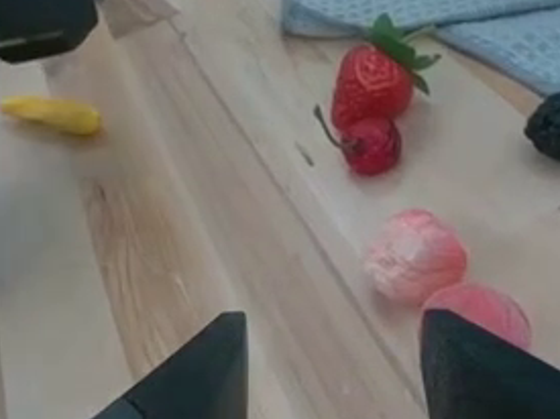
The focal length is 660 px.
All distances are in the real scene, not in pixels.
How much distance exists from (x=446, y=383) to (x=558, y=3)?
0.26 meters

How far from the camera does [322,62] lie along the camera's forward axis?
317mm

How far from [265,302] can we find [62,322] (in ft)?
0.26

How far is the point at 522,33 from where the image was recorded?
291 millimetres

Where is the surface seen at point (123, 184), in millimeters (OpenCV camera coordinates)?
(-69, -11, 289)

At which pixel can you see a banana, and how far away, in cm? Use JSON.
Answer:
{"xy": [53, 114], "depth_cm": 32.1}

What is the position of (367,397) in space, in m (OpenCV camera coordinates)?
(0.026, 0.056, 0.197)

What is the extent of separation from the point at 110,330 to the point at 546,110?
173 millimetres

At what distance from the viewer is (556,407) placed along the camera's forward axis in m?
0.07

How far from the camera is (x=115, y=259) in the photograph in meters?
0.26

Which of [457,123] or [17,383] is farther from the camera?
[457,123]

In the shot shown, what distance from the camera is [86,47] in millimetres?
379

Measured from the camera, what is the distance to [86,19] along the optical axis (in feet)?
0.84

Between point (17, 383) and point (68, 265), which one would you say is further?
point (68, 265)

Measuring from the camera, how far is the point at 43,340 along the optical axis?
0.24 metres

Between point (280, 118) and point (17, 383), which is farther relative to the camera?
point (280, 118)

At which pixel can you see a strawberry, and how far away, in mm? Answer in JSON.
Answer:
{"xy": [373, 76], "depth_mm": 260}

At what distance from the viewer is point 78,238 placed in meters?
0.27

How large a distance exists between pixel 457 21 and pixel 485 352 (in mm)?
253
